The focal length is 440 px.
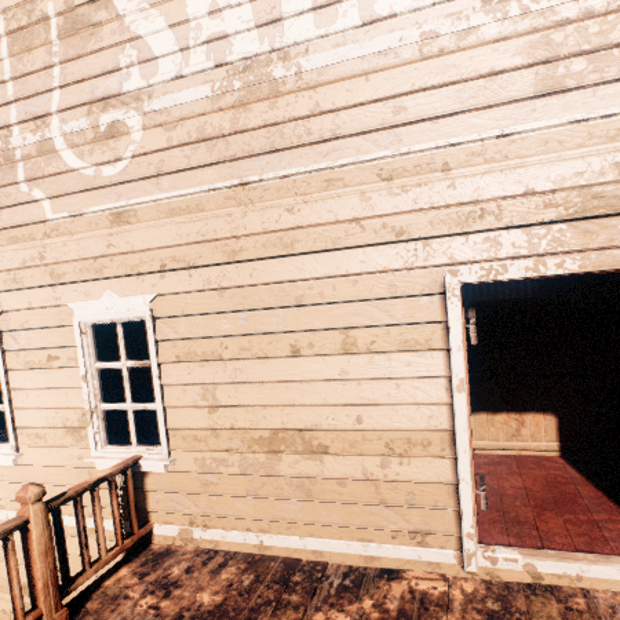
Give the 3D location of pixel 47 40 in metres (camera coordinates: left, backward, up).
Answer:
(2.51, -4.41, 2.56)

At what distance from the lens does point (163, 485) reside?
4277 millimetres

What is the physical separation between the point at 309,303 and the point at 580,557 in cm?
283

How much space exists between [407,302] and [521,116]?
1.51 meters

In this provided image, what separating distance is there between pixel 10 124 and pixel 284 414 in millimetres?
4041

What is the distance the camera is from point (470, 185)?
325 centimetres

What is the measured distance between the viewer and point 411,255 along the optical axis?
11.2 ft

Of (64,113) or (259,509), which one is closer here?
(259,509)

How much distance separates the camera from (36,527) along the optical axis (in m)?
3.16

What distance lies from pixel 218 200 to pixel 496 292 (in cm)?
1239

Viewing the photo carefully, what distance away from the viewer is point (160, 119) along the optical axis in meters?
4.06

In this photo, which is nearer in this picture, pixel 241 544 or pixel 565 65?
pixel 565 65

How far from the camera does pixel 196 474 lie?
4164 mm

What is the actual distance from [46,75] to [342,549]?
5.25m

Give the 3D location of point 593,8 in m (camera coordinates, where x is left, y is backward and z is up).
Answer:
(-1.85, -2.97, 1.95)

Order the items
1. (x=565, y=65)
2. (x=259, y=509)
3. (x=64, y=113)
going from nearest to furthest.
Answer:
(x=565, y=65), (x=259, y=509), (x=64, y=113)

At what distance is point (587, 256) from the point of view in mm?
2934

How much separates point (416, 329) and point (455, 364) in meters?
0.40

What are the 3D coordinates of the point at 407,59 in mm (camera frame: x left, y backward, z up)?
(-720, -3353, 1834)

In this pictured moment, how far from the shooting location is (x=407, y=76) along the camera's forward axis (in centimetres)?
337

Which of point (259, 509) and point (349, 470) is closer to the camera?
point (349, 470)

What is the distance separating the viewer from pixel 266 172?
12.3 ft

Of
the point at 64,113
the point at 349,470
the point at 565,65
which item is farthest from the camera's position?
the point at 64,113
